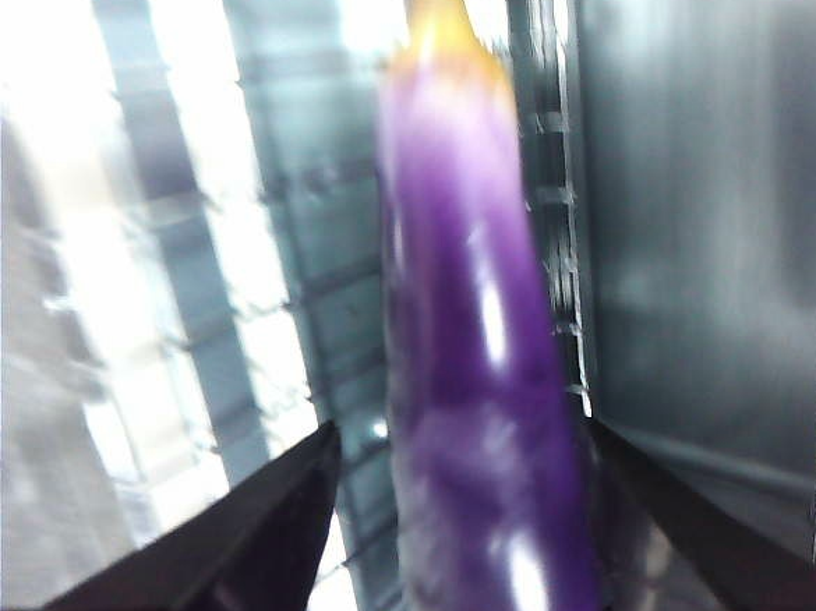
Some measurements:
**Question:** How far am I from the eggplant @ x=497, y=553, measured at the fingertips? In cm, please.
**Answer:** 2 centimetres

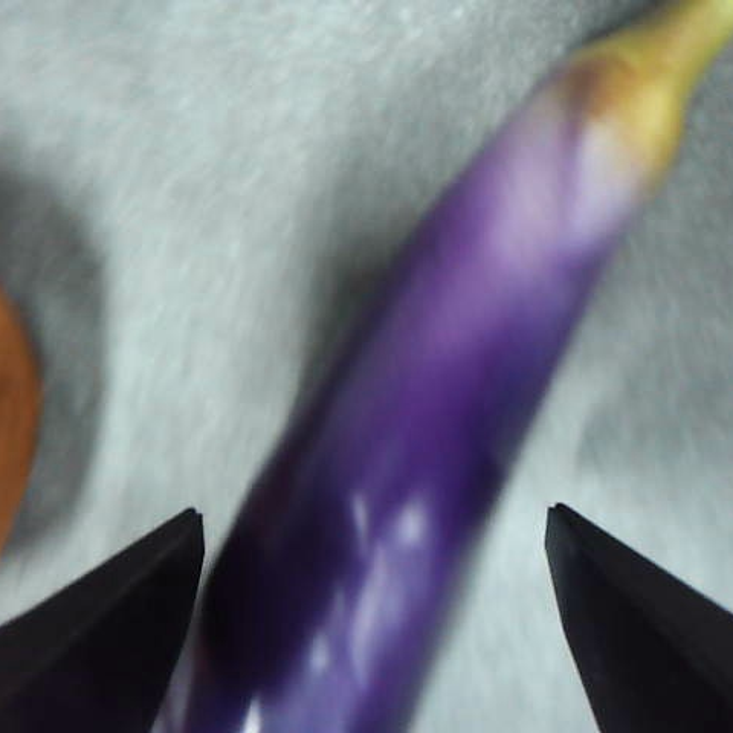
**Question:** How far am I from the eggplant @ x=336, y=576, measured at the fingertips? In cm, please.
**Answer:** 2 centimetres

